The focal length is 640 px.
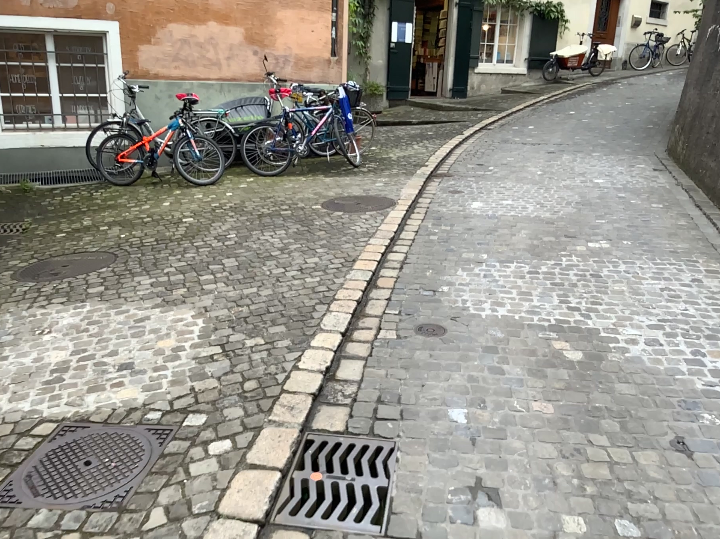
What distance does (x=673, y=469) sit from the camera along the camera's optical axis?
2349 mm

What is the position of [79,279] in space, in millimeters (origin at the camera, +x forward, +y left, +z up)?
(4292, 1892, -69)

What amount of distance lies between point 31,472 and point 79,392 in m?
0.57

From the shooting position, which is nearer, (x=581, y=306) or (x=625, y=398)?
(x=625, y=398)

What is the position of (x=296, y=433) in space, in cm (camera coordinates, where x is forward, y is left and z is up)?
(252, 25, -65)

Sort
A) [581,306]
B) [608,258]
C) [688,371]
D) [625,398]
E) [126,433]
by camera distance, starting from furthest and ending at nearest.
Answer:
[608,258] → [581,306] → [688,371] → [625,398] → [126,433]

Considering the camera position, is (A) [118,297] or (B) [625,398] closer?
(B) [625,398]

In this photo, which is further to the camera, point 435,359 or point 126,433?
point 435,359

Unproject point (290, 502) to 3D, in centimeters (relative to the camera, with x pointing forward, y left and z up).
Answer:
(218, 24, -80)

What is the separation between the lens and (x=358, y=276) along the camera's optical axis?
4133mm

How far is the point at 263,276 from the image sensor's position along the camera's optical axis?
4170 mm

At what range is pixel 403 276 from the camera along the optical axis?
4185mm

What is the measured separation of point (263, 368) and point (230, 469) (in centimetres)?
73

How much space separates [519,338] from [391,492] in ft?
4.57

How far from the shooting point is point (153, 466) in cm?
232

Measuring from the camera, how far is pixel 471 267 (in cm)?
433

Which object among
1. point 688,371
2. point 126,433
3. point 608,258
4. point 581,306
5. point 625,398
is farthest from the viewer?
point 608,258

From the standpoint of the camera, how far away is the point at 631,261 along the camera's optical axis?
444 centimetres

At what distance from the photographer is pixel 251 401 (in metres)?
2.70

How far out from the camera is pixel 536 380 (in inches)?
116

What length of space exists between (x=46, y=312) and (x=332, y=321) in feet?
5.66

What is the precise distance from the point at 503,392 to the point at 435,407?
34 centimetres

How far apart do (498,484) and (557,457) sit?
11.6 inches
